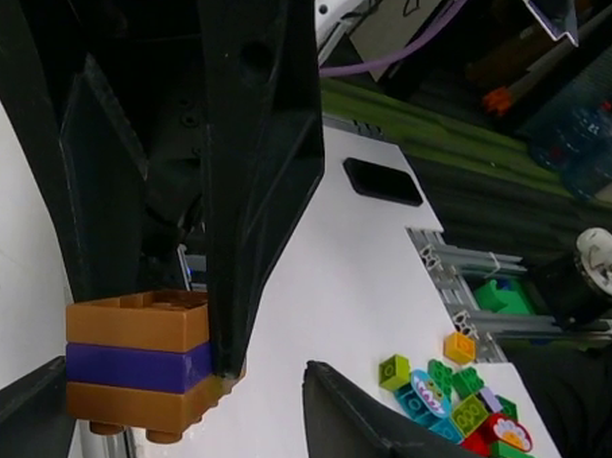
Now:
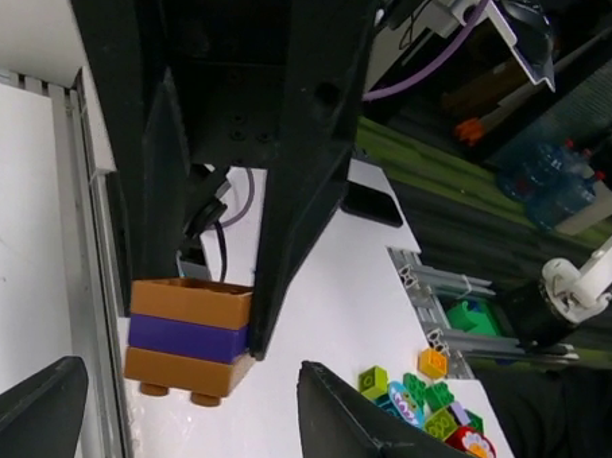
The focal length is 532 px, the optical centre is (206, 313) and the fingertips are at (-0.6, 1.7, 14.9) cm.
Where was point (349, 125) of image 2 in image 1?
[308, 94]
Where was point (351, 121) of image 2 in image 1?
[306, 88]
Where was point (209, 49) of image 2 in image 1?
[128, 26]
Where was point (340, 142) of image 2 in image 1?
[299, 112]
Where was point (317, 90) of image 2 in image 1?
[242, 53]
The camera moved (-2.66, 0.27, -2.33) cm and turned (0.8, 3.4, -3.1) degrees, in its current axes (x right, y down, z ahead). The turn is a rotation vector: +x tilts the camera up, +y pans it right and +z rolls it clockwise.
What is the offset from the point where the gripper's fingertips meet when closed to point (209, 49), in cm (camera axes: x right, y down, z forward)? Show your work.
Match in image 1: (128, 26)
Lens distortion: small
Without the rotation = (128, 26) rotated by (-0.8, -3.4, 3.1) degrees = (112, 28)
Parallax in x = 112 - 209 = -97 px
Pixels from centre = 112 - 206 = -94 px
Depth = (focal length · move right - pixels from centre · move ahead) / parallax = (532 · (-2.66) - (-94) · (-2.33)) / (-97) = (-1415.12 - 219.02) / (-97) = -1634.14 / (-97) = 16.8 cm
Right of the camera = (x - centre x) · depth / focal length = (209 - 206) · 16.8 / 532 = 0.1 cm
Down from the camera = (y - centre y) · depth / focal length = (49 - 313) · 16.8 / 532 = -8.3 cm
From the fingertips = (right, down, depth) - fingertips = (0.1, -8.3, 16.8) - (-0.6, 1.7, 14.9) = (0.7, -10.0, 1.9) cm
Between the fingers? no
